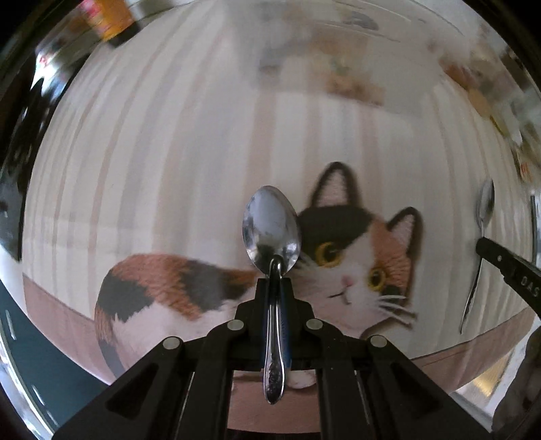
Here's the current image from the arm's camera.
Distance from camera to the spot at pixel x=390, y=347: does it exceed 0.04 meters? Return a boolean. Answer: true
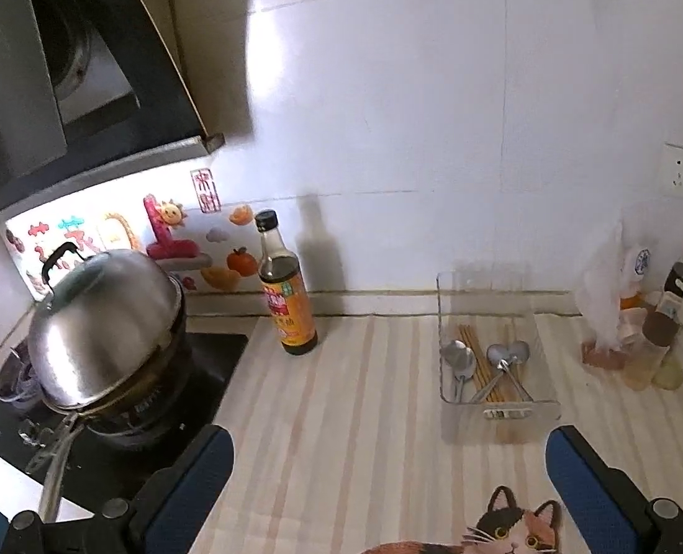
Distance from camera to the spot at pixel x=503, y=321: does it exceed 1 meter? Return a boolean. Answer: false
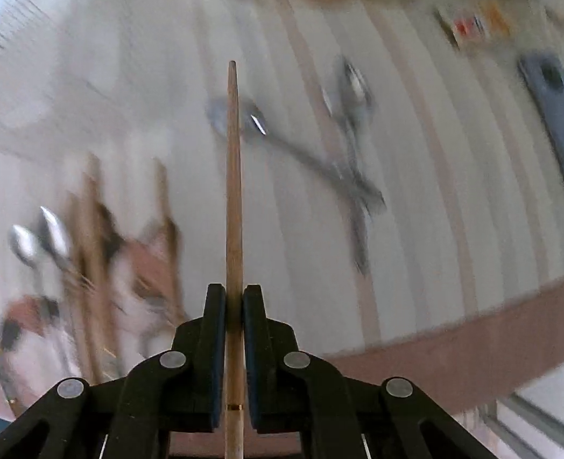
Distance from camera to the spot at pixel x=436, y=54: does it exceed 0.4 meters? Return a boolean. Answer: false
